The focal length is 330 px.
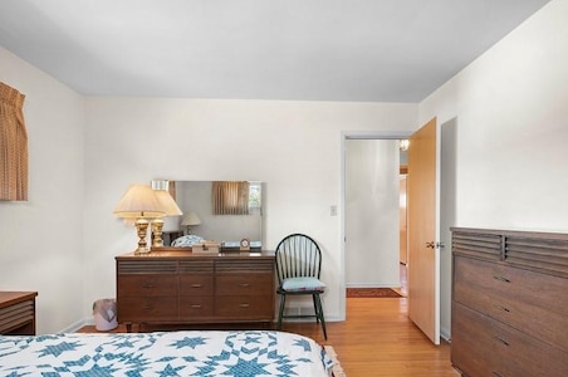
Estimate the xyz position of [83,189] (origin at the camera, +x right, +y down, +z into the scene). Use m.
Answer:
(-2.16, 0.02, 3.61)

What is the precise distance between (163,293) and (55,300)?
40.2 inches

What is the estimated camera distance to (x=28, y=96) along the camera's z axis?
9.46ft

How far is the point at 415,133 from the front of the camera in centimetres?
348

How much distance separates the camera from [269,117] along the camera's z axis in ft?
12.2

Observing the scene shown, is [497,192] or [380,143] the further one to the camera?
[380,143]

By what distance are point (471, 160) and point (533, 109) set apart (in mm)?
705

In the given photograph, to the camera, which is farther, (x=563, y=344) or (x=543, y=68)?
(x=543, y=68)

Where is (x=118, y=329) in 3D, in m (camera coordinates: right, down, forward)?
(-1.66, 1.44, 3.25)

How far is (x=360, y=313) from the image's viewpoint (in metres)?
3.78

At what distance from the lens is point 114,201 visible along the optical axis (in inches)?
143

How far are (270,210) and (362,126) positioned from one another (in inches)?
54.8

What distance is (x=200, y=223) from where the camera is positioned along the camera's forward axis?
3.59 metres

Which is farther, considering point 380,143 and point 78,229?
point 380,143

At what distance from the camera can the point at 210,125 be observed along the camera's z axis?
145 inches

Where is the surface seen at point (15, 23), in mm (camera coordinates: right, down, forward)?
(-1746, -1064, 2289)

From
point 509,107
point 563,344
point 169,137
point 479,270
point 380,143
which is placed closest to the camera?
point 563,344

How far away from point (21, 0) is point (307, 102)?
2.46m

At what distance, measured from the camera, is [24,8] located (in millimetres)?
2121

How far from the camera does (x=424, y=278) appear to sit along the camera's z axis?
3100 mm

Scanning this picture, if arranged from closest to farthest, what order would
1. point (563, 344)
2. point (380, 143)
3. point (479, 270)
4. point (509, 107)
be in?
1. point (563, 344)
2. point (479, 270)
3. point (509, 107)
4. point (380, 143)

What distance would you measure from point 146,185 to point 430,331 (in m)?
3.14

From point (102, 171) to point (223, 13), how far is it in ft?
7.75
